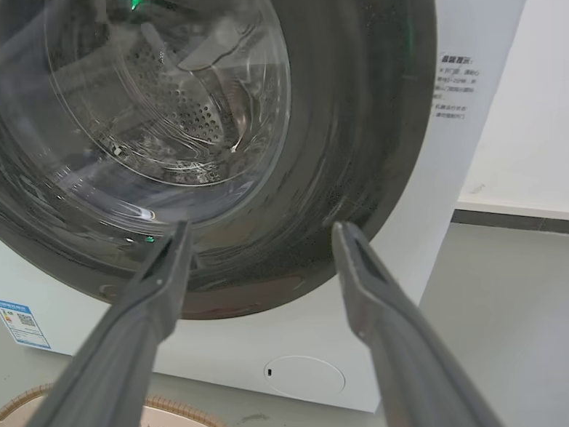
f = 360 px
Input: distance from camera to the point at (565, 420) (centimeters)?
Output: Its depth is about 55.9 cm.
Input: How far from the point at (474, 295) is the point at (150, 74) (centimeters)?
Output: It comes to 74.5 cm.
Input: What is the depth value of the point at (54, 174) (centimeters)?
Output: About 39.4 cm.
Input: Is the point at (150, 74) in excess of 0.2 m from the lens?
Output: Yes.
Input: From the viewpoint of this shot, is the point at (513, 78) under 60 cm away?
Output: No.
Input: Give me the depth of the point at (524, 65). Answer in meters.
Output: Roughly 0.759 m.
